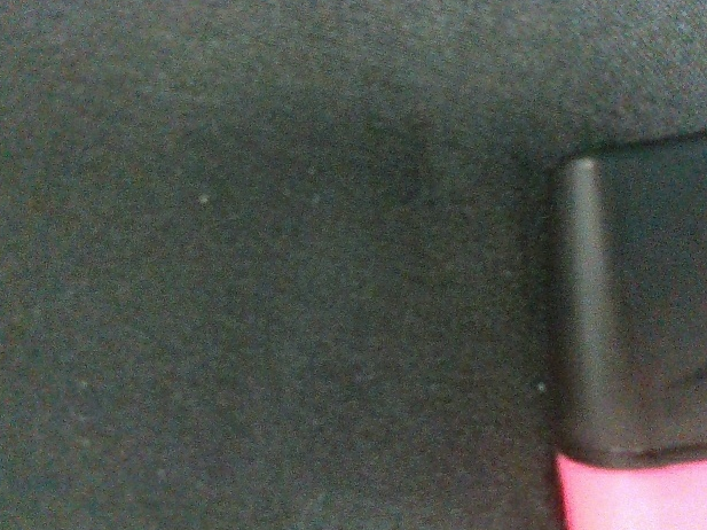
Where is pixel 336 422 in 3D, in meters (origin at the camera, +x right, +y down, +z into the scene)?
(-0.002, 0.019, 0.084)

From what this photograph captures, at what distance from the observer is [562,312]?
2.90 inches

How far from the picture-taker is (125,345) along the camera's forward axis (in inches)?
3.32

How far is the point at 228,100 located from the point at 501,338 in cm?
4.4

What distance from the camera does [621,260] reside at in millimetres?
70

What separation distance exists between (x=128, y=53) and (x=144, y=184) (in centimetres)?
1.6

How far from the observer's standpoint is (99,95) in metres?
0.09

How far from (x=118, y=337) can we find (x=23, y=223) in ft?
0.06

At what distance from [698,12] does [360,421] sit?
0.06 metres

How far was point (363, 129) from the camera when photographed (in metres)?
0.08

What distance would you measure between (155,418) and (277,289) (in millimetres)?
21

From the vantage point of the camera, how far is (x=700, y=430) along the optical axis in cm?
6.9

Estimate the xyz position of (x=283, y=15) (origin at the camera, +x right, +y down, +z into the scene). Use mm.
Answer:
(-8, -30, 84)

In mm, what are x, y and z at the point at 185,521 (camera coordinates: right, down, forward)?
(-20, 31, 84)

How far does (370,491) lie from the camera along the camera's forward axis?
0.275ft

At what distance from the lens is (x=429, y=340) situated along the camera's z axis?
84mm

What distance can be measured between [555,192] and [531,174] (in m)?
0.01

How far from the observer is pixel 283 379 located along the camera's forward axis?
0.276ft
